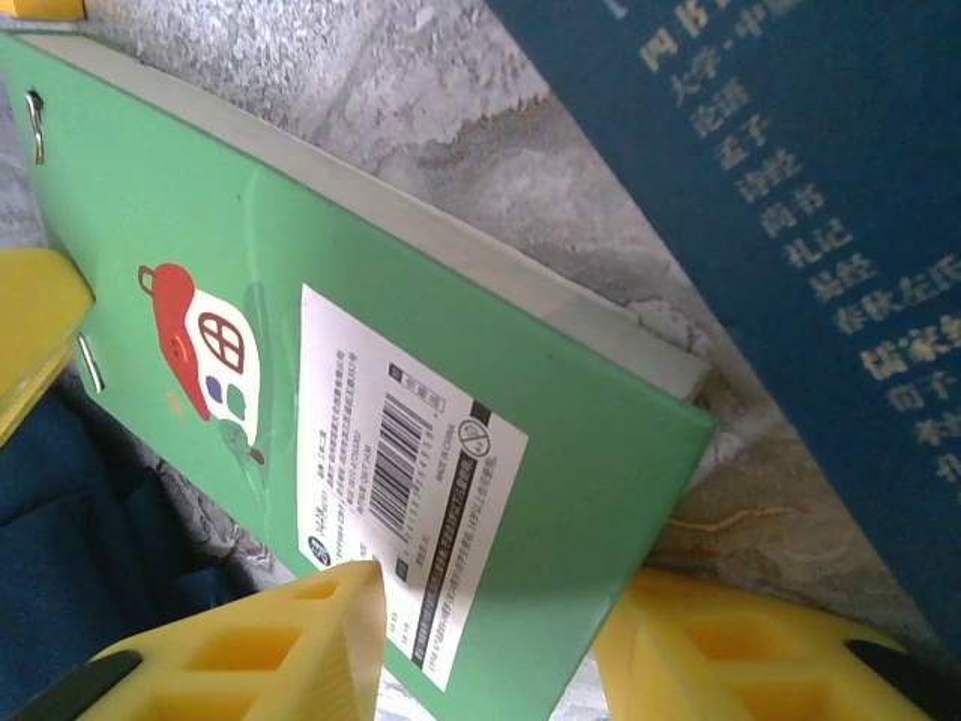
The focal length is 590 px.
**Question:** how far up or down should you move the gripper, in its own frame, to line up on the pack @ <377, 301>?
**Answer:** up 4.5 cm

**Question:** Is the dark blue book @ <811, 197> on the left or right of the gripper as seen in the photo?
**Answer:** right

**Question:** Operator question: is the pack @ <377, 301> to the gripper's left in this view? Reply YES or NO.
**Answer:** YES

